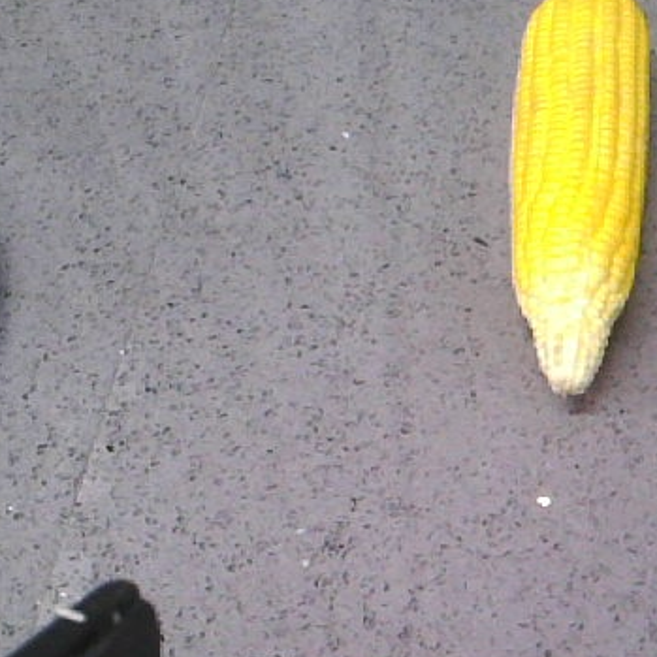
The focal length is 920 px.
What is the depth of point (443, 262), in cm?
34.6
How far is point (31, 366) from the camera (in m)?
0.322
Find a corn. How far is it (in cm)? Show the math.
Pixel: (578, 168)
Opposite edges: (510, 187), (643, 190)
Apparent span = sqrt((643 - 510)^2 + (190 - 187)^2) = 133 px
Real span: about 4.6 cm
Depth = focal length * real span / apparent span = 920 * 4.6 / 133 = 31.8 cm
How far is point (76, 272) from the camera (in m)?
0.345
